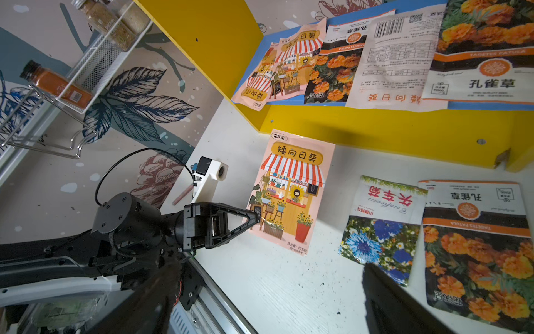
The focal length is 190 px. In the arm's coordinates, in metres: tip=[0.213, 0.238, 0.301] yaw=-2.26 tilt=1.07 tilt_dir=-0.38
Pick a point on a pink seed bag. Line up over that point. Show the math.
Pink seed bag: pixel (291, 191)
Going straight down, the gripper lands at: (352, 281)
Gap right in the picture: about -0.053 m
Gap up in the picture: about 0.116 m
Picture right, in the arm's axes = (cos(yaw), sin(yaw)) = (cos(-2.26), sin(-2.26)) = (-0.636, -0.772)
Picture up, in the arm's axes = (-sin(yaw), cos(yaw)) = (0.772, -0.636)
Move = gap right * picture right + gap up * picture up = -0.053 * (-0.636, -0.772) + 0.116 * (0.772, -0.636) = (0.123, -0.033) m
Target = tip + move = (0.213, 0.238) + (0.123, -0.033) = (0.336, 0.205) m
Length of the move = sqrt(0.123^2 + (-0.033)^2) = 0.127 m
Lined up before the move (within 0.02 m)? 0.127 >= 0.02, so no
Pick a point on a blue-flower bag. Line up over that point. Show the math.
Blue-flower bag: pixel (381, 226)
Going straight down, the gripper lands at: (352, 281)
Gap right in the picture: about 0.064 m
Gap up in the picture: about 0.076 m
Picture right, in the arm's axes = (cos(yaw), sin(yaw)) = (cos(-2.26), sin(-2.26)) = (-0.636, -0.772)
Picture up, in the arm's axes = (-sin(yaw), cos(yaw)) = (0.772, -0.636)
Move = gap right * picture right + gap up * picture up = 0.064 * (-0.636, -0.772) + 0.076 * (0.772, -0.636) = (0.018, -0.098) m
Target = tip + move = (0.213, 0.238) + (0.018, -0.098) = (0.231, 0.140) m
Length of the move = sqrt(0.018^2 + (-0.098)^2) = 0.100 m
Lined up before the move (within 0.02 m)? 0.100 >= 0.02, so no
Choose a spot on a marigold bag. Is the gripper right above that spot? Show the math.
Marigold bag: pixel (473, 245)
Going straight down, the gripper lands at: (352, 281)
Gap right in the picture: about 0.169 m
Gap up in the picture: about 0.041 m
Picture right, in the arm's axes = (cos(yaw), sin(yaw)) = (cos(-2.26), sin(-2.26)) = (-0.636, -0.772)
Picture up, in the arm's axes = (-sin(yaw), cos(yaw)) = (0.772, -0.636)
Move = gap right * picture right + gap up * picture up = 0.169 * (-0.636, -0.772) + 0.041 * (0.772, -0.636) = (-0.076, -0.157) m
Target = tip + move = (0.213, 0.238) + (-0.076, -0.157) = (0.137, 0.081) m
Length of the move = sqrt((-0.076)^2 + (-0.157)^2) = 0.174 m
Lined up (within 0.02 m)? 0.174 >= 0.02, so no
